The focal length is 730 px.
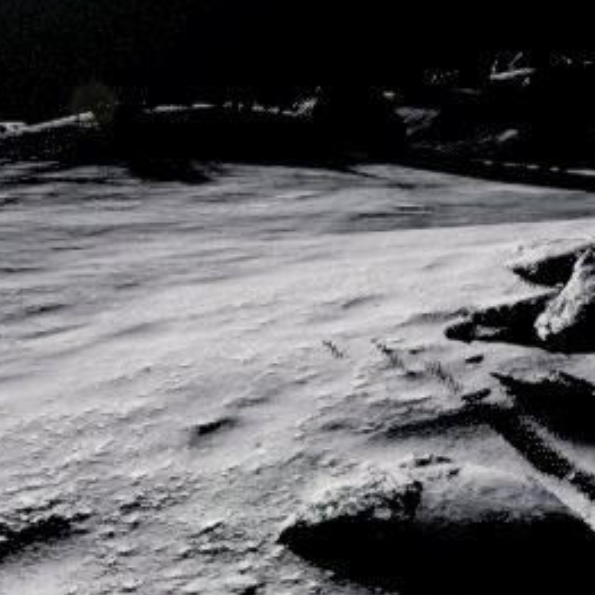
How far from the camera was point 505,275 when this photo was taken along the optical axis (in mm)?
7026

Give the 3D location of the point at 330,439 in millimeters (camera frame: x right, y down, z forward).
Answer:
(132, 738, 4171)

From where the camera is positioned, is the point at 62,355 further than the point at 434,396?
Yes

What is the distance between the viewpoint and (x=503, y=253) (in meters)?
8.08

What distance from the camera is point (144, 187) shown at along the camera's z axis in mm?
21230

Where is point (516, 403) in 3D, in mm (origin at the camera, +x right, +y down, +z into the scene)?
(1099, 527, 4346)

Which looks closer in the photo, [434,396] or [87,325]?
[434,396]

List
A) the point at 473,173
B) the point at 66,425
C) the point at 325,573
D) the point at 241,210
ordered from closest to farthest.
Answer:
the point at 325,573, the point at 66,425, the point at 241,210, the point at 473,173

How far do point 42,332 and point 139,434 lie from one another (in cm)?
393

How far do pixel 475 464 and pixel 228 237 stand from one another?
34.4 feet

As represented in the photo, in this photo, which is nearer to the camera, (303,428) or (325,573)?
(325,573)

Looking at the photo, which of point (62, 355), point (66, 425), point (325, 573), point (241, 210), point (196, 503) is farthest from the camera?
point (241, 210)

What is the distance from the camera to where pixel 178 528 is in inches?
136

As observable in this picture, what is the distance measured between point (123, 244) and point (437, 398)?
400 inches

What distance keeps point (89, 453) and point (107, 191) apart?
17175mm

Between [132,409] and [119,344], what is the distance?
77.4 inches

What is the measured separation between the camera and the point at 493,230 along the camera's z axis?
11.7 m

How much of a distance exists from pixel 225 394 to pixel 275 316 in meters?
1.93

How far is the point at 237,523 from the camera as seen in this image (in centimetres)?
344

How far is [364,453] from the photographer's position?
13.0ft

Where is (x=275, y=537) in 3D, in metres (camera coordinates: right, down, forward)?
(-0.13, 1.00, 3.31)

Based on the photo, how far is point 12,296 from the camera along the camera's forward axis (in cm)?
967

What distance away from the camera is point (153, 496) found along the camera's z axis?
376 cm
